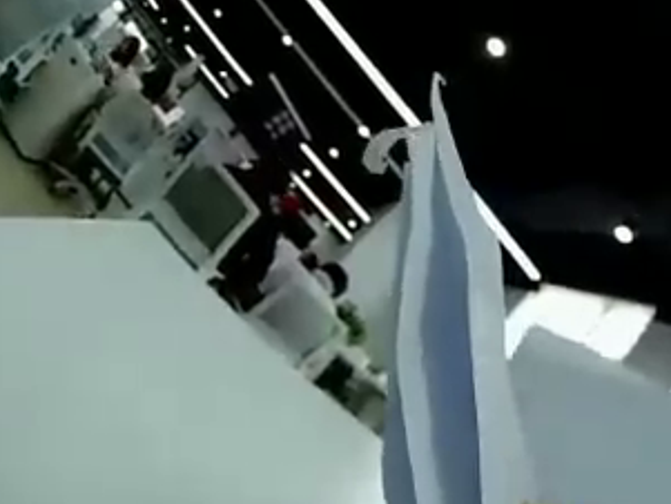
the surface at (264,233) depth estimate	2.25 metres.
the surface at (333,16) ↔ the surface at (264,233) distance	2.47 metres.
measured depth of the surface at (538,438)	0.34 metres.
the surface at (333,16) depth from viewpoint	3.78 metres.
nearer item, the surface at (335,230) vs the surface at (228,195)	The surface at (228,195).
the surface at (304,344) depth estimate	2.50 metres.
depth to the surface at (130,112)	3.10 metres.
